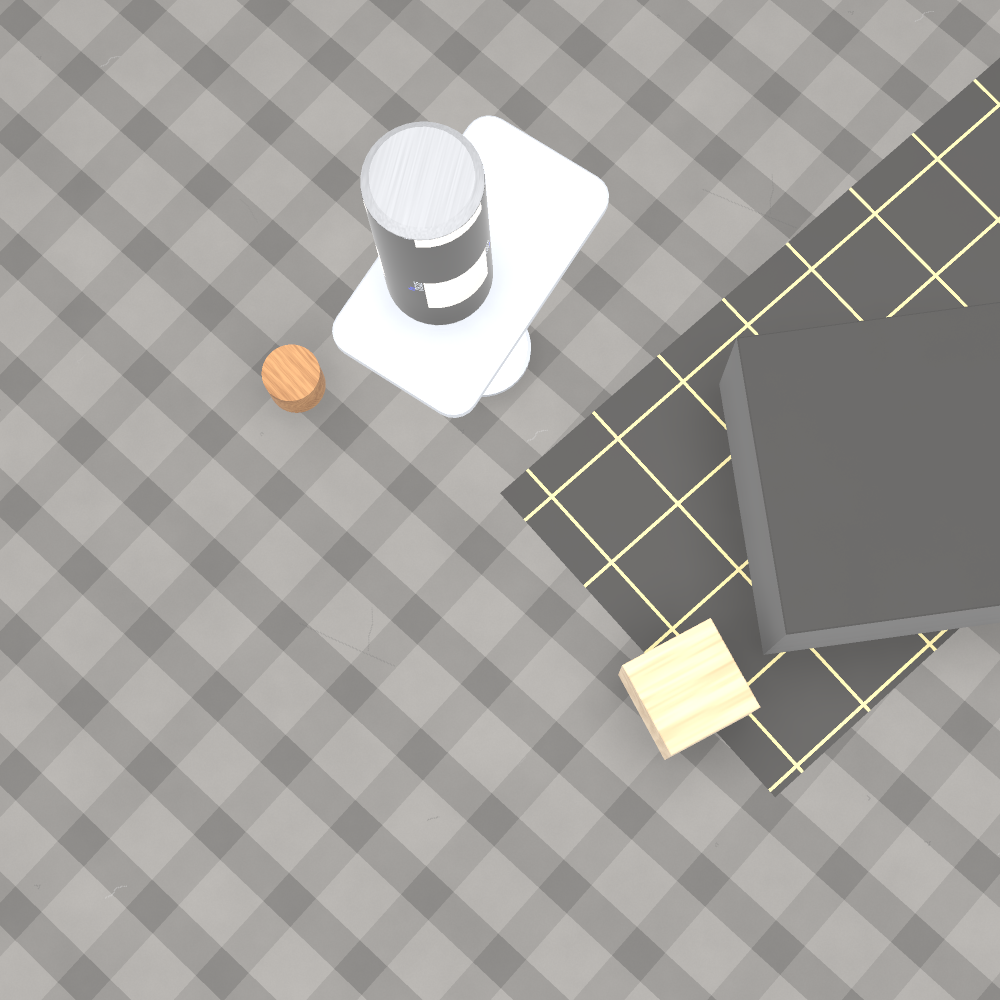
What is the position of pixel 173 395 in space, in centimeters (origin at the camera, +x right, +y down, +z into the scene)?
(-19.1, -6.1, 104.7)

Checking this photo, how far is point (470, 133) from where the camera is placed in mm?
903

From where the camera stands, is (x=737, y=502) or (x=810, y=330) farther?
(x=737, y=502)

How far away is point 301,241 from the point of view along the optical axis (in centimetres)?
106.3

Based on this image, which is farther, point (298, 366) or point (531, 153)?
point (298, 366)

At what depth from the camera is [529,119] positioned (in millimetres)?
1074

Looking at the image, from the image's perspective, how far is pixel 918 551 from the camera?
0.920m

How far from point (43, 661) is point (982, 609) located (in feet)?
1.698

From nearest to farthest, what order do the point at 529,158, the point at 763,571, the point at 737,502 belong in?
the point at 529,158 → the point at 763,571 → the point at 737,502

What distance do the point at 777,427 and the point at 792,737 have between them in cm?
18.3

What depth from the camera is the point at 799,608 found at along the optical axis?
91.6 cm

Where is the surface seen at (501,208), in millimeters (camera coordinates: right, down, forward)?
(1, -146, 895)

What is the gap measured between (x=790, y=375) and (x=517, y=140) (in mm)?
188

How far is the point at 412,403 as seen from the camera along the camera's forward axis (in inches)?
41.04

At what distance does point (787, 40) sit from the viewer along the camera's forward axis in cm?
108.0

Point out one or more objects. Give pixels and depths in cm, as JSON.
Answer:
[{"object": "can", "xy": [429, 221], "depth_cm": 75.4}, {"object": "cube", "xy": [687, 688], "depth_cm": 95.3}]

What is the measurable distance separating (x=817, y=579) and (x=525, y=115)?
346mm

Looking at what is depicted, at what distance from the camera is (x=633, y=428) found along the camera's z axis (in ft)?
3.400
